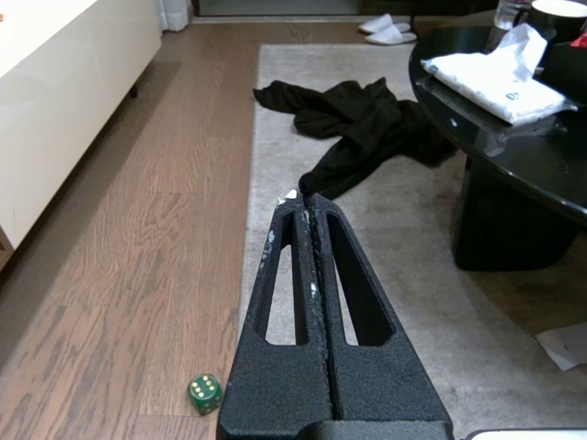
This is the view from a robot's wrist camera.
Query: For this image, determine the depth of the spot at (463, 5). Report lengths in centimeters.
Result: 225.4 centimeters.
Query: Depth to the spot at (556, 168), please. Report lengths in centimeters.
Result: 57.5 centimeters.
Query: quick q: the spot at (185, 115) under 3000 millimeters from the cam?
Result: Yes.
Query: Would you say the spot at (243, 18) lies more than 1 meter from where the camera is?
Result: Yes.
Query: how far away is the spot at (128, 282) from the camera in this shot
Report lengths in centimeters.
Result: 94.0 centimeters.
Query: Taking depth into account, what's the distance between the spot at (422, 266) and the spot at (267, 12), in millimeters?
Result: 1852 millimeters.
